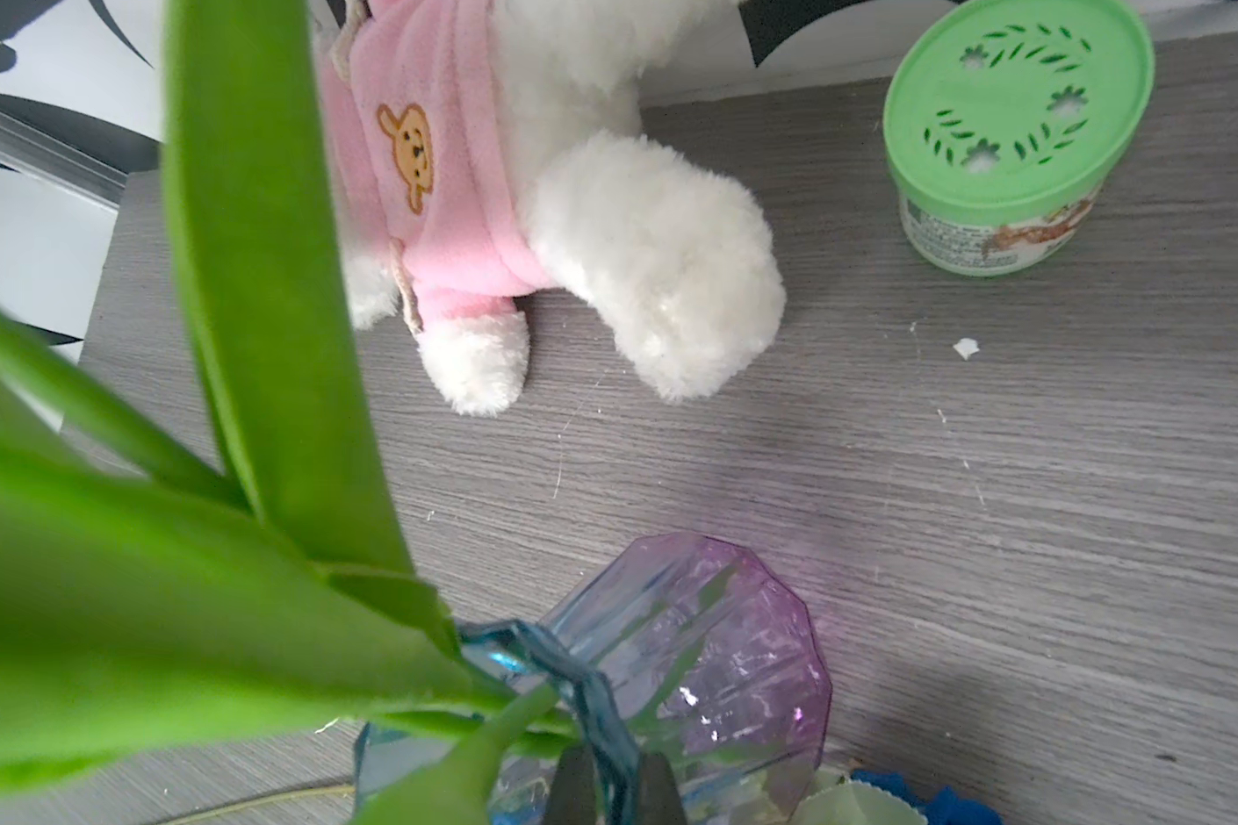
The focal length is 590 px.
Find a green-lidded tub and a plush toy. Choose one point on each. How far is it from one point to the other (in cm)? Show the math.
Green-lidded tub: at (1013, 123), depth ≈ 17.3 cm
Plush toy: at (547, 186), depth ≈ 22.4 cm
Difference across the image ≈ 14.6 cm
Depth difference = 22.4 - 17.3 = 5.1 cm
Distance = √(difference across the image² + depth difference²) = √(14.6² + 5.1²) = 15.5 cm
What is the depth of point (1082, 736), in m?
0.18
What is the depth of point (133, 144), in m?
0.53
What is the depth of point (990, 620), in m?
0.20
